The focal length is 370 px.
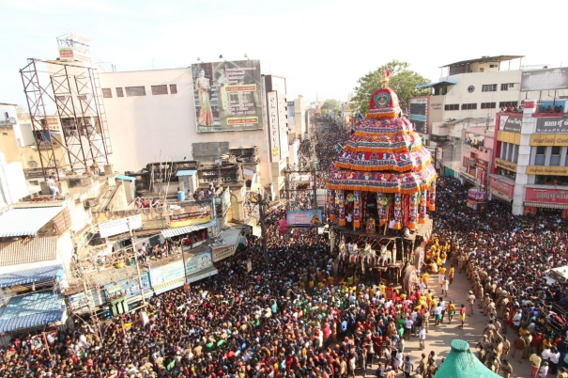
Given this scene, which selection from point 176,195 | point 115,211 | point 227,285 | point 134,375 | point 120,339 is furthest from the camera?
point 176,195

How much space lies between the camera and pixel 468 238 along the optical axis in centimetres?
2011

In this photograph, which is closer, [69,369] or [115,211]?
[69,369]

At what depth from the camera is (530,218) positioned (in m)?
22.8

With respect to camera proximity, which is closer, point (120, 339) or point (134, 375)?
point (134, 375)

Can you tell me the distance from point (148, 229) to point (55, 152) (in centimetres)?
2069

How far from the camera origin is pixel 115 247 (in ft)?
64.6

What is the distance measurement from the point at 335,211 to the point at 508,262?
318 inches

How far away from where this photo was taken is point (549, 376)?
438 inches

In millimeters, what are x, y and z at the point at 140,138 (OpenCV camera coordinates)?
(-15808, -5528, 40531)

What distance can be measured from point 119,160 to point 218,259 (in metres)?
27.4

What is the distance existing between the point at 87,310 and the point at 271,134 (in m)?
27.9

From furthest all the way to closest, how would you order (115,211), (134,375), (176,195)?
(176,195) → (115,211) → (134,375)

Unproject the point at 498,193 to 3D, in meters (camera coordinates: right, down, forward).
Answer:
(15.34, 0.30, 26.28)

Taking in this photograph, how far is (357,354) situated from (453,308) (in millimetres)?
4688

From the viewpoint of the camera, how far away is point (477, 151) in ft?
99.5

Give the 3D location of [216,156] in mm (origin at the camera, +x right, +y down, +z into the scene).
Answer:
(-7238, -3468, 39438)

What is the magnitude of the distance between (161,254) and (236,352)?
8.10 m

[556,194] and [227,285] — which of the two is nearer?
[227,285]

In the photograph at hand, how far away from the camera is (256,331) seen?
522 inches

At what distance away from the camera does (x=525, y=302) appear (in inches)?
520

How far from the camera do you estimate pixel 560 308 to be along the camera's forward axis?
12.3 meters

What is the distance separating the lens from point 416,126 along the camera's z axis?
47.4 meters
